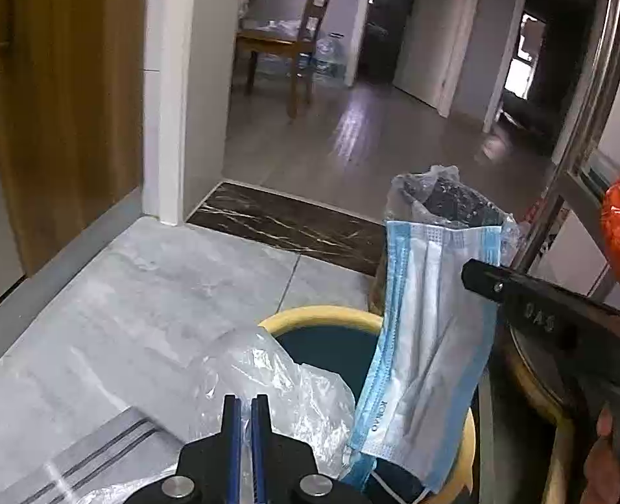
Let me know the depth of the blue surgical mask at pixel (x=429, y=341). Reply in plain English.
=> That's 0.26 m.
What's the depth of the grey tiled floor at pixel (x=143, y=302) in this frame? Reply in plain English.
=> 0.75 m or so.
The surface at (x=455, y=135) is how far from the camera? Reply in plain English.
=> Somewhere near 2.73 m.
I need the actual distance from the surface at (x=213, y=17) to the blue surgical mask at pixel (x=429, y=341), not the on-screen one. Reply in plain English.
=> approx 0.89 m
